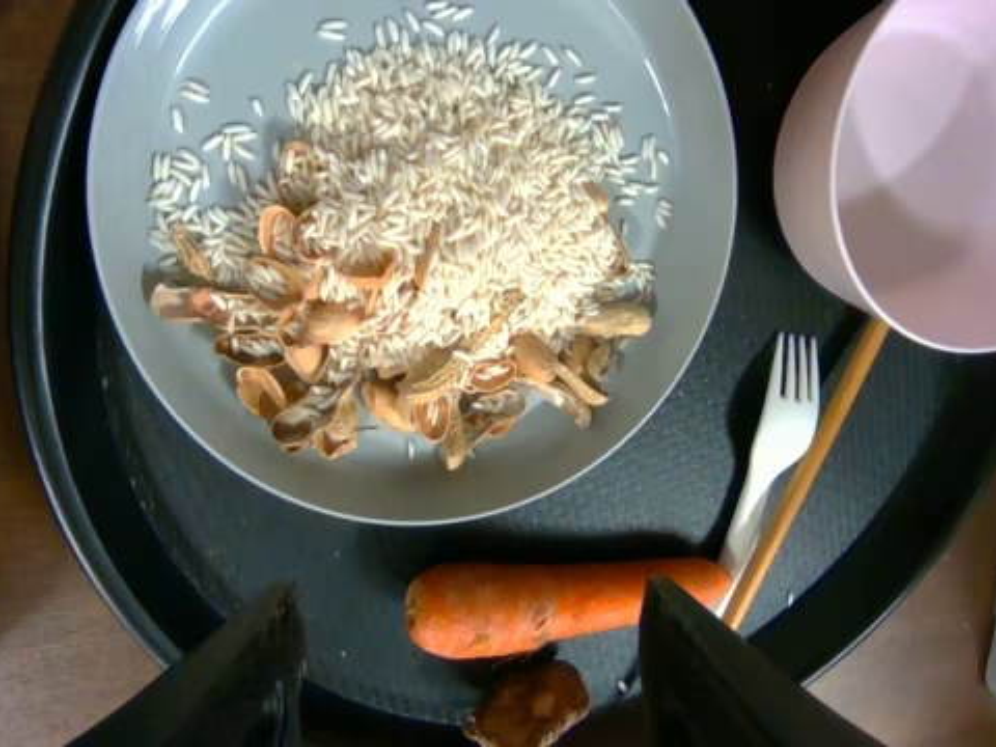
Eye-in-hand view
Input: With depth held fixed, what translation aligns the gripper with the plate at pixel x=241, y=44? In millimeters, please.
Output: left: 62, up: 73
Input: How far in front of the end effector tip, along its axis, is the plate at pixel x=241, y=44? In millimeters, please. Number only.
Output: 128
